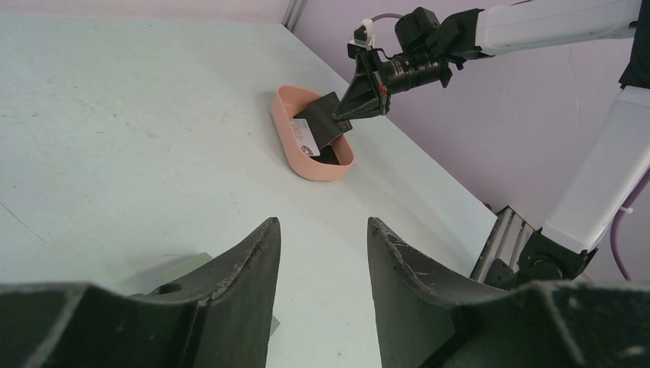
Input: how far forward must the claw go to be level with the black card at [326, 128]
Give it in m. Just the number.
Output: 0.348
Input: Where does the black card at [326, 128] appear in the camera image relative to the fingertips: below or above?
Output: above
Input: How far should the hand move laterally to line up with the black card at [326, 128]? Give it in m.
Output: 0.002 right
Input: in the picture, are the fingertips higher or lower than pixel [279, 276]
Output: higher
